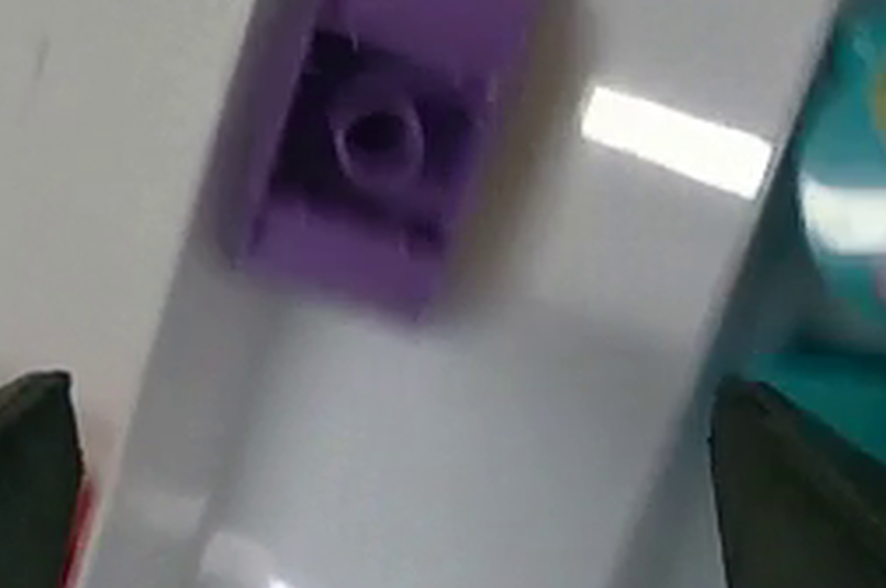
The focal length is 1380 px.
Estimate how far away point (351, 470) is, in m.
0.23
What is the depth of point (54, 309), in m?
0.26
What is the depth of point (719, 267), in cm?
20.6
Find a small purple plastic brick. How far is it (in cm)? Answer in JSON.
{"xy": [386, 82], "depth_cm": 20.4}
